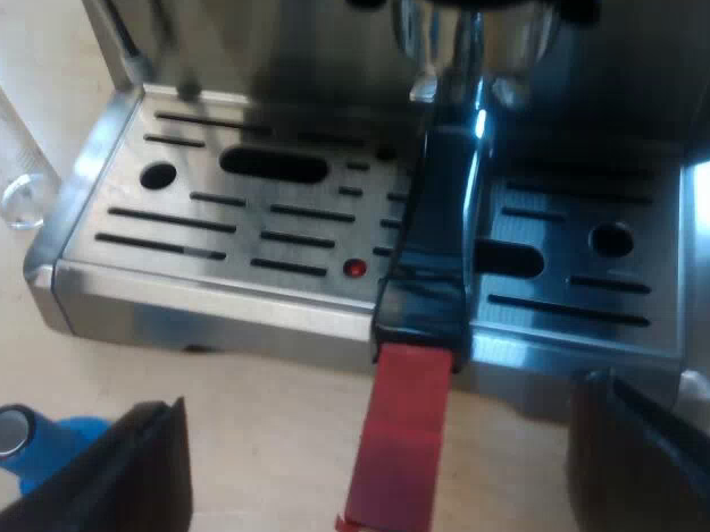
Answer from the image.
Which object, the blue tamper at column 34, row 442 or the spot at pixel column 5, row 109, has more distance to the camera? spot at pixel column 5, row 109
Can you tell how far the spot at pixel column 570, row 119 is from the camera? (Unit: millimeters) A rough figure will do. 335
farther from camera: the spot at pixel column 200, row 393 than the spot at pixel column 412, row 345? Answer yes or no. Yes.
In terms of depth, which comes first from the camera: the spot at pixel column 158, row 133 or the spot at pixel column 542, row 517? spot at pixel column 542, row 517
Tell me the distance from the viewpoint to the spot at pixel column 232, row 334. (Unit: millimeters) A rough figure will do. 324
